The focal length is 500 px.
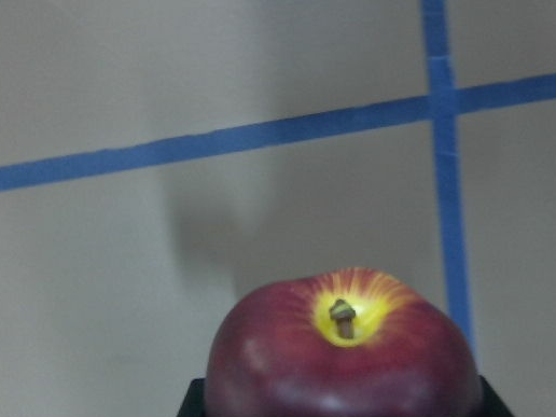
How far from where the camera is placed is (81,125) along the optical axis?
208 mm

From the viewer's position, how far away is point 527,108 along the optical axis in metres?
0.202

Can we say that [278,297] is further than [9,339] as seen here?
No

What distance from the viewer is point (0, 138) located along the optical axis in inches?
8.21

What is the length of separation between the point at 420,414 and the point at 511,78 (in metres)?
0.141

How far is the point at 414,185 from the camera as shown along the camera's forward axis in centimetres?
21.0

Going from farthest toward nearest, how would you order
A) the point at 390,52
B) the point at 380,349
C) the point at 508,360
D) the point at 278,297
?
the point at 508,360, the point at 390,52, the point at 278,297, the point at 380,349

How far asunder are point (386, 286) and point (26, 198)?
0.152 meters

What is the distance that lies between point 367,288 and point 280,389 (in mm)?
49

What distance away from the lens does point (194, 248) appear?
216 millimetres

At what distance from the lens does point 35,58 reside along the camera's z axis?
203 mm

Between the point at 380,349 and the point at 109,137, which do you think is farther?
the point at 109,137

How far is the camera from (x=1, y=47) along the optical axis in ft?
0.662

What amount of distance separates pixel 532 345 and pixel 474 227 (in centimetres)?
6.2

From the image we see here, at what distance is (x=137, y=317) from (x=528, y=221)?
0.175m

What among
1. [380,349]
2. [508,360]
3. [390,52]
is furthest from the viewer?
[508,360]

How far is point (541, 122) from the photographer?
0.203 metres

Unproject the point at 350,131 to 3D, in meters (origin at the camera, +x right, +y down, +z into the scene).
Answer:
(0.030, -0.032, 0.207)

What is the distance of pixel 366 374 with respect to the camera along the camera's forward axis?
13.0 centimetres

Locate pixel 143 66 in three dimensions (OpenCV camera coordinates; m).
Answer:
(-0.053, -0.057, 0.203)

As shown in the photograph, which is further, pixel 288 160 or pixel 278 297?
pixel 288 160

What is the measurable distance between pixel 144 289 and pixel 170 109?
78mm

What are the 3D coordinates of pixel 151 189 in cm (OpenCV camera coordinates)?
(-5.3, -0.8, 21.2)
